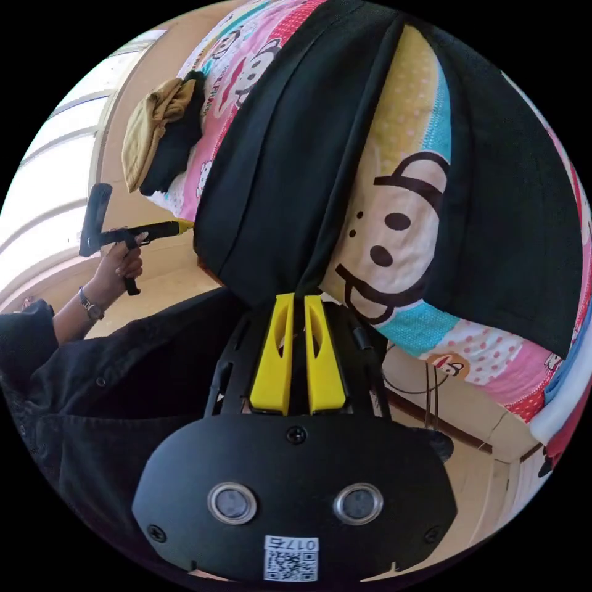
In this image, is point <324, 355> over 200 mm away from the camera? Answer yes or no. no
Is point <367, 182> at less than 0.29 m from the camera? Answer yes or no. yes
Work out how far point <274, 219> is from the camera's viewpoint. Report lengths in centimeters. 17.4 cm
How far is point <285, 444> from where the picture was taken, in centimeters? 4.1 cm
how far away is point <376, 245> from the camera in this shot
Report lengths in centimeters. 13.6 cm
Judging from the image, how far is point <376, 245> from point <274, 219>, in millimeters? 109 mm
